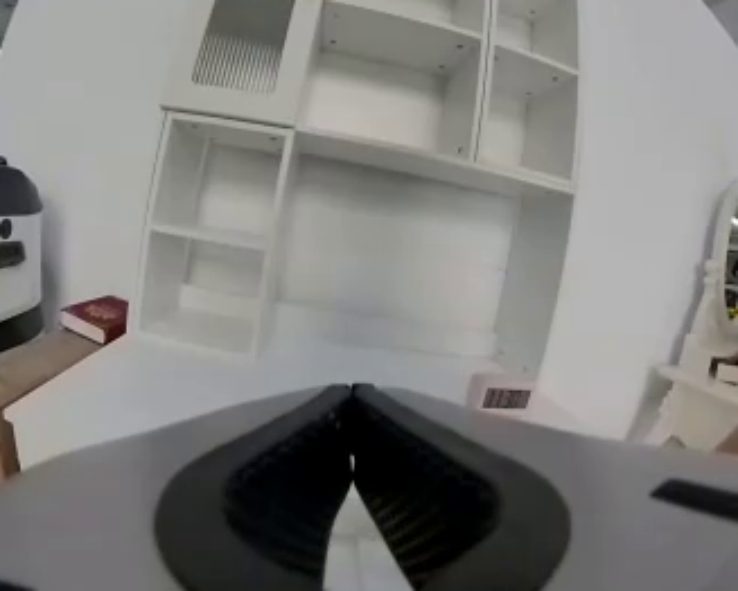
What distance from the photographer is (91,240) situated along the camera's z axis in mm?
910

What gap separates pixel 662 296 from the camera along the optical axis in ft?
3.72

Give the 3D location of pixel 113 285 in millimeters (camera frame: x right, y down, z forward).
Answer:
(-823, -1, 951)

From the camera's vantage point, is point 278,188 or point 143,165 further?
point 143,165

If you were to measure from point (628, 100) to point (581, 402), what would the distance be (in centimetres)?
112.0

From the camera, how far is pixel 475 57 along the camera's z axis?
675mm

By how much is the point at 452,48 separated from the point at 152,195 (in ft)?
2.63

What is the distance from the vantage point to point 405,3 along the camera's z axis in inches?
31.39

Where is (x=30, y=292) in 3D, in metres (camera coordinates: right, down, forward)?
(-0.994, 0.043, 0.758)

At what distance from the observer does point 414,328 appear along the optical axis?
3.312 feet

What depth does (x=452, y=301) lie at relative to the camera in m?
1.05

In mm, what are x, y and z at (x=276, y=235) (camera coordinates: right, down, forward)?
(-191, -121, 681)

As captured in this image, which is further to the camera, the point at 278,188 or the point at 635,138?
the point at 635,138

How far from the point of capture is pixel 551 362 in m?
1.12

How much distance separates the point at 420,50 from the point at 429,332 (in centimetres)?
79.5

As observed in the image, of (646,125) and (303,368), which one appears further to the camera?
(646,125)

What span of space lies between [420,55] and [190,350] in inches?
36.89

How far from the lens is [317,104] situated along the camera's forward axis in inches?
33.17

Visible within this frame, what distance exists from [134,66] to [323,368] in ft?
3.60

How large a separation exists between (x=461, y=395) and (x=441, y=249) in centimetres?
44.2

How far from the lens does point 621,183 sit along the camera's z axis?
100.8 centimetres
